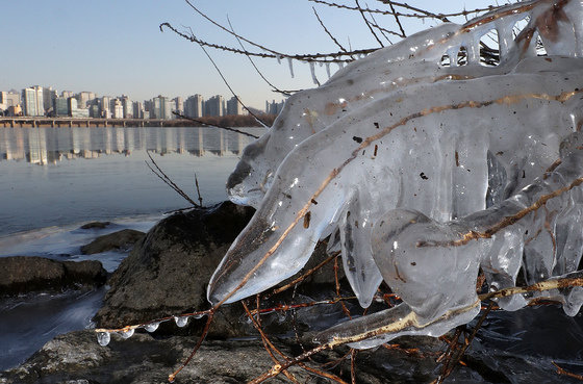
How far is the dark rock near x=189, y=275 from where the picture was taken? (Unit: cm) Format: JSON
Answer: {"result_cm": 156.3}
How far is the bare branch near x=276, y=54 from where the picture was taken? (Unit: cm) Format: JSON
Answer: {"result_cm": 110.6}
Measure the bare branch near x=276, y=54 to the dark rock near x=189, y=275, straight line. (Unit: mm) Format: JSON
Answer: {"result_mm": 656}
